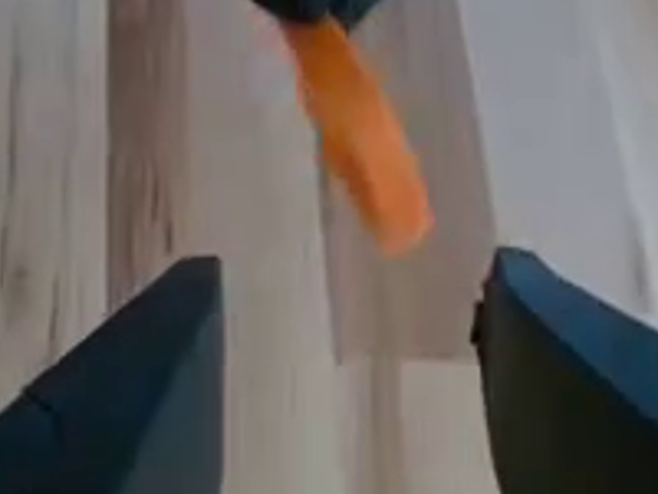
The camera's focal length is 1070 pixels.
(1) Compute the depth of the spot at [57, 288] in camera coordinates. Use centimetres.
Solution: ~17.8cm
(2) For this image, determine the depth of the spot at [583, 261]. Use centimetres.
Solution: ~24.4cm
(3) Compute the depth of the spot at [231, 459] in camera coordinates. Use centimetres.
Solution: ~18.5cm
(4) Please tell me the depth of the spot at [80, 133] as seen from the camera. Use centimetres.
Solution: ~19.0cm
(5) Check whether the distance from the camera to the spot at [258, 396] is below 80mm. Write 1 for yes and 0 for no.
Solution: 0
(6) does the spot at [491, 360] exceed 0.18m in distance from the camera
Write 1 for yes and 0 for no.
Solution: 0
